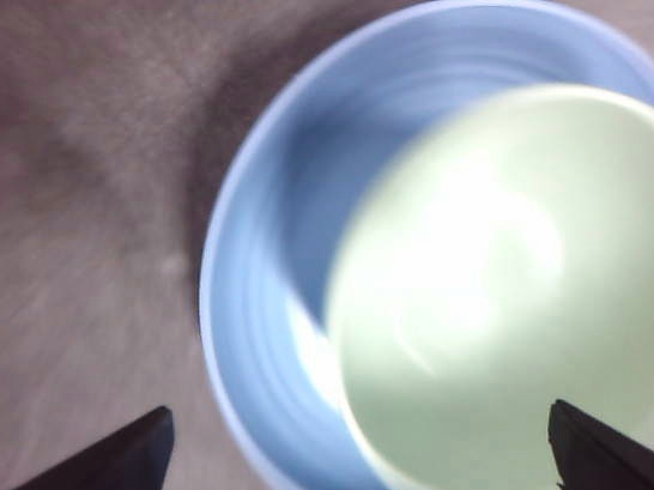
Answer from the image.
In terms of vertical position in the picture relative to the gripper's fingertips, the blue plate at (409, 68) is further up.
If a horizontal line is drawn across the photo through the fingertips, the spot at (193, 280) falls above it.
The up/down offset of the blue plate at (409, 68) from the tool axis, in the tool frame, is 0.08 m up.
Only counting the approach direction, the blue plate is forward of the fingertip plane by 0.11 m.
